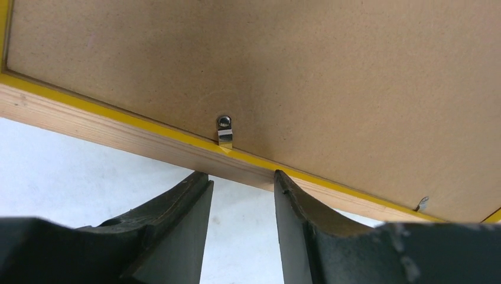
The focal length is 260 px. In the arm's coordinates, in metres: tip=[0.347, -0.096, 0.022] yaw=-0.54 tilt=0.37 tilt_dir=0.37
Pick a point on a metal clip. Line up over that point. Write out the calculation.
Metal clip: pixel (225, 131)
Spot straight below the gripper: (238, 166)
Offset right in the picture ≈ -0.006 m
Offset up in the picture ≈ 0.024 m
Picture right, in the arm's axes = (cos(yaw), sin(yaw)) = (cos(-0.54), sin(-0.54)) = (0.858, -0.514)
Picture up, in the arm's axes = (-sin(yaw), cos(yaw)) = (0.514, 0.858)
Move = offset right * picture right + offset up * picture up = -0.006 * (0.858, -0.514) + 0.024 * (0.514, 0.858) = (0.007, 0.024) m
Goal = tip + move = (0.347, -0.096) + (0.007, 0.024) = (0.354, -0.072) m
Distance to move = sqrt(0.007^2 + 0.024^2) = 0.025 m
Lined up already (within 0.02 m)? 0.025 >= 0.02, so no
